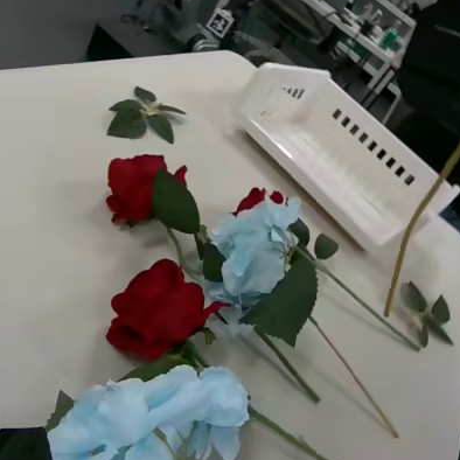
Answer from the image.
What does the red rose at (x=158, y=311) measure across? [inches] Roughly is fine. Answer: about 3 in
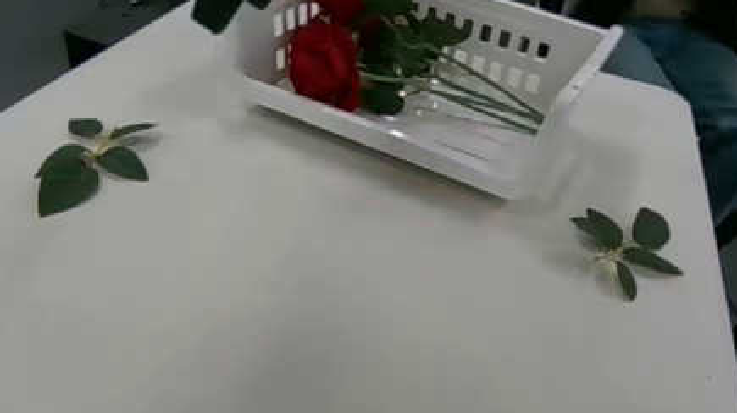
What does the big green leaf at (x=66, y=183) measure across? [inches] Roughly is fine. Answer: about 2 in
